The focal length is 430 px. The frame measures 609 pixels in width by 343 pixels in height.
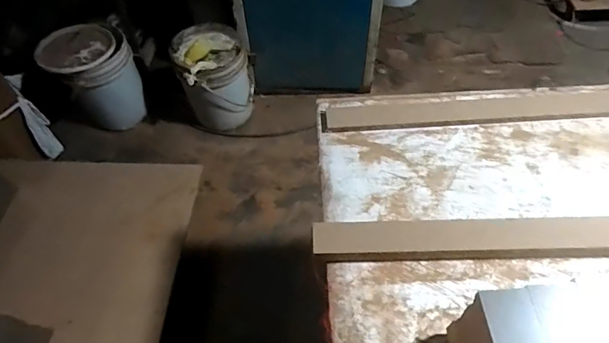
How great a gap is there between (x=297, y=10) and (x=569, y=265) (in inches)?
45.02

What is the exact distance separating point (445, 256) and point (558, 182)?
0.858 feet

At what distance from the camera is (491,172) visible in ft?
2.456

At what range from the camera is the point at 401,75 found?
6.654ft

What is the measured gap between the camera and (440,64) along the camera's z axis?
205.7cm

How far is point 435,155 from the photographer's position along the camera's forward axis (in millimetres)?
774

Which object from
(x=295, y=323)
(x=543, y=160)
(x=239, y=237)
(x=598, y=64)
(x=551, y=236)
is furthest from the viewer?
(x=598, y=64)

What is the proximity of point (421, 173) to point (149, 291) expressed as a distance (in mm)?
1136

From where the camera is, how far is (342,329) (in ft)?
2.000

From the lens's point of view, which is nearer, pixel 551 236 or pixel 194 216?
pixel 551 236

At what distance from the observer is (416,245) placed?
663mm

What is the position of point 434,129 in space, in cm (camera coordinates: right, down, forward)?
(24.7, -8.0, 81.0)

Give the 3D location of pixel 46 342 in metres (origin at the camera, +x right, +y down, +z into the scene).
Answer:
(-0.719, 0.478, 1.187)

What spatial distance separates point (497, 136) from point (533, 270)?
0.261 meters

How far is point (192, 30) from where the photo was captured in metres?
1.649

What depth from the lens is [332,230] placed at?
0.685 meters

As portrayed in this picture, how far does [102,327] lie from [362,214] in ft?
3.419

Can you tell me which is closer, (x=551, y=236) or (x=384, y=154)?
(x=551, y=236)

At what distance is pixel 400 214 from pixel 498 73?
1599 mm

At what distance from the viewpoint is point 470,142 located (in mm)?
790

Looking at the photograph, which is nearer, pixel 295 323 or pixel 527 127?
pixel 527 127

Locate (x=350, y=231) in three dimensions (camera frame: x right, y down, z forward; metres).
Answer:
(0.074, 0.097, 0.686)

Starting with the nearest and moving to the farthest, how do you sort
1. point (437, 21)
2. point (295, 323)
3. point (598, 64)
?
point (295, 323), point (598, 64), point (437, 21)
